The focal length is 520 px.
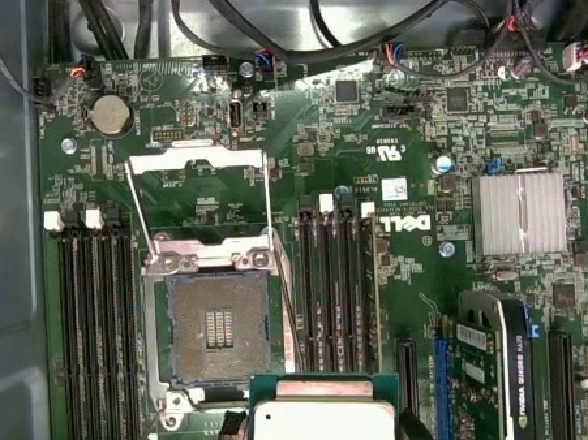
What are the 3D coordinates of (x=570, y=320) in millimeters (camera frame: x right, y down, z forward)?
(147, 54, 270)

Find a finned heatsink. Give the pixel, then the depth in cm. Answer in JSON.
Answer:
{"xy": [519, 211], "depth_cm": 26.4}

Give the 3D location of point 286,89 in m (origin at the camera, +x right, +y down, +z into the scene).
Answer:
(-0.004, -0.068, 0.276)

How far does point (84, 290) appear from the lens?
264 millimetres

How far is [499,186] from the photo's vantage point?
0.27 metres

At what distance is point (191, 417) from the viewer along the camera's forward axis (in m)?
0.26

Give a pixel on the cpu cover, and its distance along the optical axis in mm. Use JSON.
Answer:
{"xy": [180, 160], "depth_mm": 222}

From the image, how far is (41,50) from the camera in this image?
0.922 ft

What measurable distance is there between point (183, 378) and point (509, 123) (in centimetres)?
21.7

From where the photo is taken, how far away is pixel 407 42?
0.940ft

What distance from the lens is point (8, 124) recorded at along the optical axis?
24.8 cm

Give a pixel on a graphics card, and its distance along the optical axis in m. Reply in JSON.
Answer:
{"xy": [490, 361], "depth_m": 0.204}

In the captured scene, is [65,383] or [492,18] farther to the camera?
[492,18]

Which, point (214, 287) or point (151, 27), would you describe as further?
point (151, 27)

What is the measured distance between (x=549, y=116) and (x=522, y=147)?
0.02 m

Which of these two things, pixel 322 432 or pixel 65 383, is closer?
pixel 322 432

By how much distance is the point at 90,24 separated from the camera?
28.6 centimetres

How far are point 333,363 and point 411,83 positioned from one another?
152 mm

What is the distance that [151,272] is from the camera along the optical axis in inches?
10.36

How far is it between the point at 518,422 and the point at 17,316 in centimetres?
22.7
